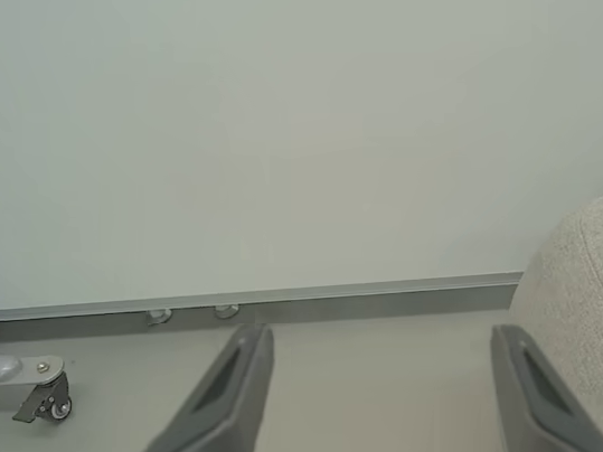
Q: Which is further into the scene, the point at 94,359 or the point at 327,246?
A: the point at 94,359
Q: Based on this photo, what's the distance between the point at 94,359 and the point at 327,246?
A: ~15.5 in
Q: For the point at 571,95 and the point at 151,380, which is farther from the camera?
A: the point at 151,380
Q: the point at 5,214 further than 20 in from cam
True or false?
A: true
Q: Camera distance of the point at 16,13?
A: ~23.8 in
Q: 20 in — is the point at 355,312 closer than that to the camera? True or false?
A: false
